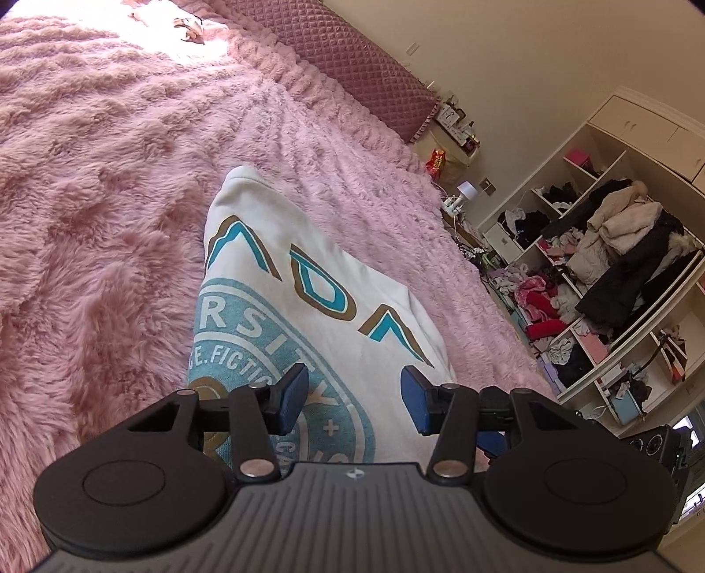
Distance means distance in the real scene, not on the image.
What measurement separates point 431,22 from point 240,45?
136.9 cm

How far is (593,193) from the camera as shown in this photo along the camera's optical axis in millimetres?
2008

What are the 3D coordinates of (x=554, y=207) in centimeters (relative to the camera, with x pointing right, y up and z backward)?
(171.0, 73.5, -235.1)

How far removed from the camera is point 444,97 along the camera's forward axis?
1.99 metres

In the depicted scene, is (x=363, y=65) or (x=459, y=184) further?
(x=459, y=184)

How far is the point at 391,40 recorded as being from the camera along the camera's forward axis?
1693 millimetres

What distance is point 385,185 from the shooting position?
1069mm

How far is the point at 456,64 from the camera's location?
1825 mm

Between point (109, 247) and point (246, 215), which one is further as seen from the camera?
point (246, 215)

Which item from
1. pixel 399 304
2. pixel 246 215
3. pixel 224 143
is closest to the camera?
pixel 246 215

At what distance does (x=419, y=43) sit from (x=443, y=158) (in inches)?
33.98

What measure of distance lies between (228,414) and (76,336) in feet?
0.35

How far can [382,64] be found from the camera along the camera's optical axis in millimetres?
1609

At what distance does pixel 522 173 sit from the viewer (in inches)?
98.00

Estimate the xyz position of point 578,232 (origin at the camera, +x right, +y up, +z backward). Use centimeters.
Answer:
(176.0, 48.4, -210.4)

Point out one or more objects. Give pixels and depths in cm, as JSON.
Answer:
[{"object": "whole bed", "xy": [111, 185], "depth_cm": 19.0}, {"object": "quilted headboard", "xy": [352, 57], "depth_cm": 154.1}, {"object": "white shirt", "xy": [273, 282], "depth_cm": 21.1}]

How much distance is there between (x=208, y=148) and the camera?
1.135 ft

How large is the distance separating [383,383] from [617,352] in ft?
6.64
